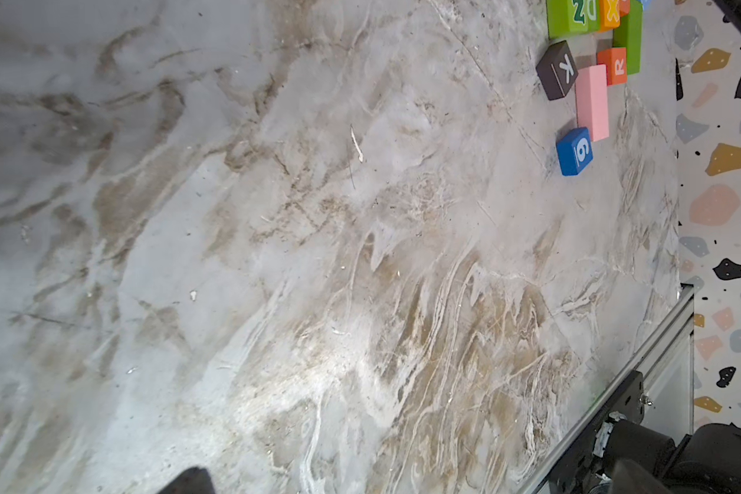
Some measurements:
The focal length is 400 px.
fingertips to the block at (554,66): 10.9 cm right; 7.4 cm up; 27.3 cm forward
